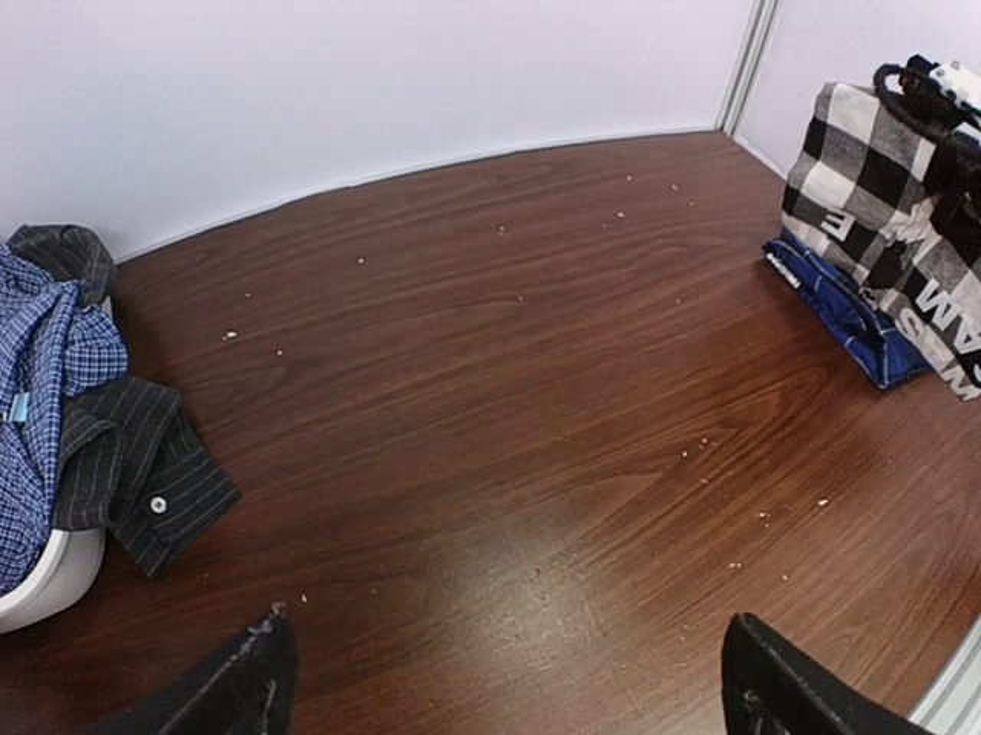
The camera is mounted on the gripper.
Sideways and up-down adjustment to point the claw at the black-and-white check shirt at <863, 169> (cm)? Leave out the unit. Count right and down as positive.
[27.0, -11.0]
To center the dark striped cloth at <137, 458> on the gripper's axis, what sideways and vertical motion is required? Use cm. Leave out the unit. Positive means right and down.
[-24.3, 7.2]
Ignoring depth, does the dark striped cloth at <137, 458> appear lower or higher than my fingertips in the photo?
higher
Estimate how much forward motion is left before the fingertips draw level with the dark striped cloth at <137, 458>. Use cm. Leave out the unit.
16.6
